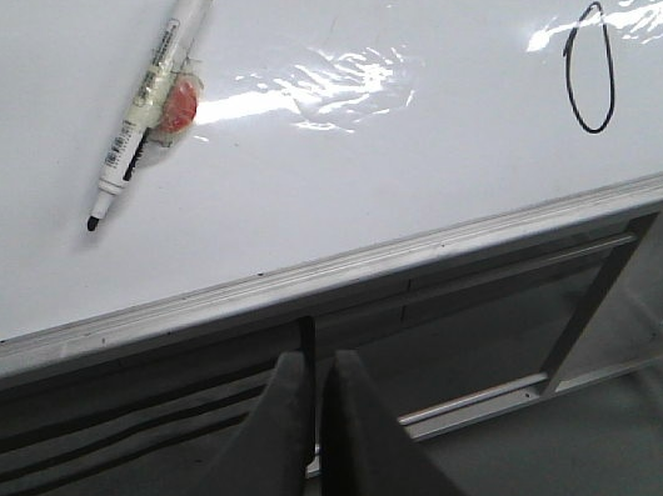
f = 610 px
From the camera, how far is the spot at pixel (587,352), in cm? 71.7 centimetres.
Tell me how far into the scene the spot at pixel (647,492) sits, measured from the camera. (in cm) 113.4 centimetres.
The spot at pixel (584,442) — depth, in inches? 46.7 inches.
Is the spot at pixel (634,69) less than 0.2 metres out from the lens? No.
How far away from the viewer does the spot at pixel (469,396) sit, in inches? 28.7 inches.
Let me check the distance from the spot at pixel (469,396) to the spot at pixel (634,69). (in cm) 44.9 centimetres.
